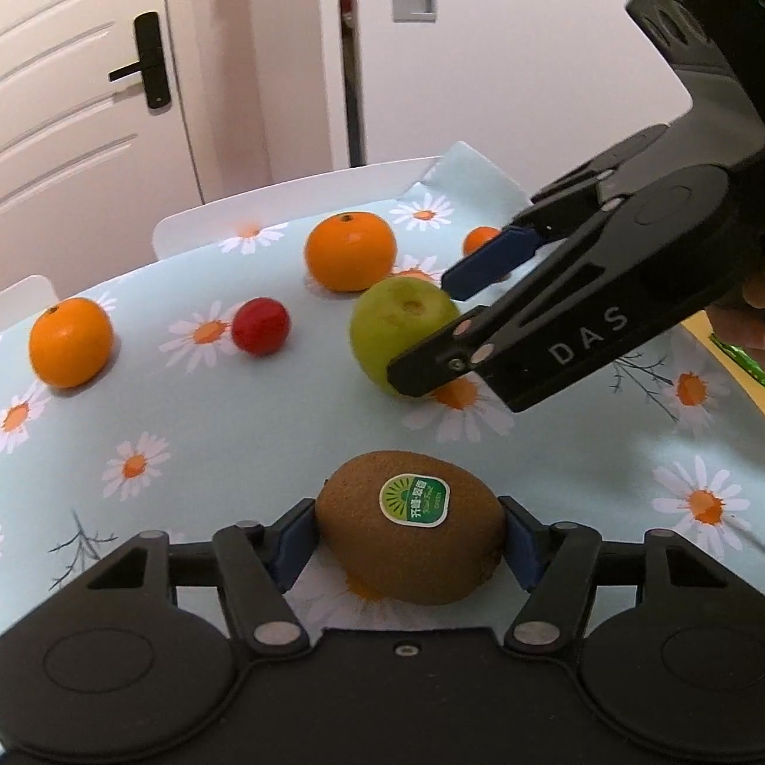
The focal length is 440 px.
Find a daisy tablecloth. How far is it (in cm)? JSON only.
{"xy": [224, 424], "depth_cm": 19.9}
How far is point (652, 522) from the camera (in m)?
0.158
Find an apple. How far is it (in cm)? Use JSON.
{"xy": [395, 329], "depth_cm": 17.8}
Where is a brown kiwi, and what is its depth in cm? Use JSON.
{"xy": [412, 547], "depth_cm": 11.7}
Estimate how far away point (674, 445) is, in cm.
18.4
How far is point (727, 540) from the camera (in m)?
0.148
